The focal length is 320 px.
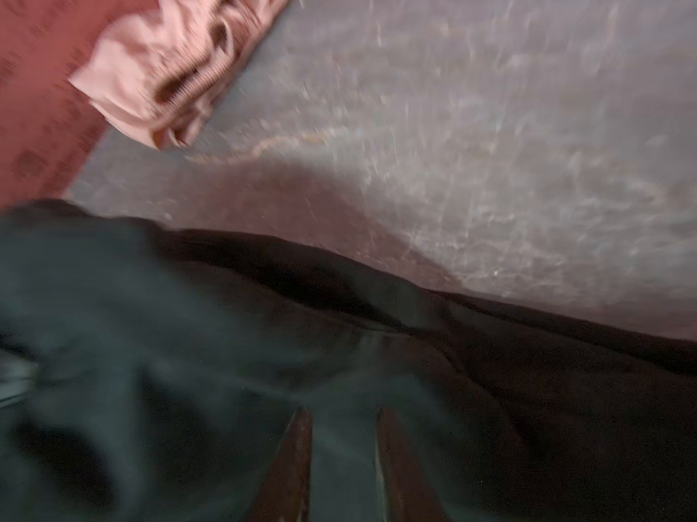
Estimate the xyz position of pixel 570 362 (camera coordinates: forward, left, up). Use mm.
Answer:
(158, -103, -43)

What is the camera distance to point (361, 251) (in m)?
0.228

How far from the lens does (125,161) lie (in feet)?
1.315

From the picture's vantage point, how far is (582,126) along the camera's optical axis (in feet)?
0.647

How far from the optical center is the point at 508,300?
0.601ft

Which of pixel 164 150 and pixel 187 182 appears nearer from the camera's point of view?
pixel 187 182

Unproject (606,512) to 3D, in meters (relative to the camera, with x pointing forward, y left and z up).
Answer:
(0.132, -0.097, -0.088)

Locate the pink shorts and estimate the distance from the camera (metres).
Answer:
(176, 61), 0.351 metres

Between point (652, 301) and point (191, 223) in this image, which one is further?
point (191, 223)

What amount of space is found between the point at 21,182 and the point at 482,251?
1.943 feet

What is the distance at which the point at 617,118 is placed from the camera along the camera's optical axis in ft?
0.626

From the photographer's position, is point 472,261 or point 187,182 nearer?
point 472,261

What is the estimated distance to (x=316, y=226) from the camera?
25.0cm

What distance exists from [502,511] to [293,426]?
0.099 metres

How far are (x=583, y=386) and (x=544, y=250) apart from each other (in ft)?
0.218

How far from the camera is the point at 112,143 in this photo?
0.431m

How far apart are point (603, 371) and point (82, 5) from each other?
668 millimetres

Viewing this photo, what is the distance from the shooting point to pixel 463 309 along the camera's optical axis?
179mm
